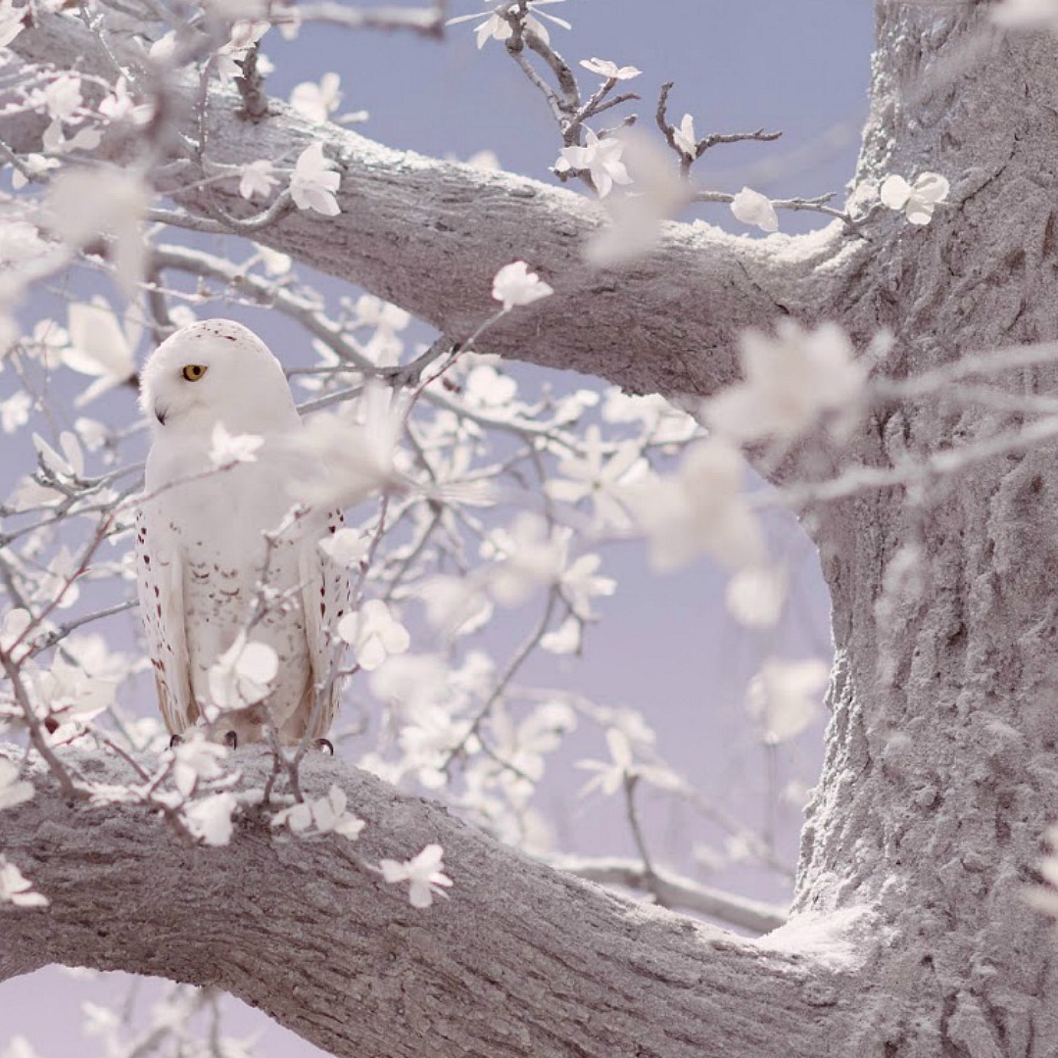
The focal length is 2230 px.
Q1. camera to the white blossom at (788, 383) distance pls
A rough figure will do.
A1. about 43 inches

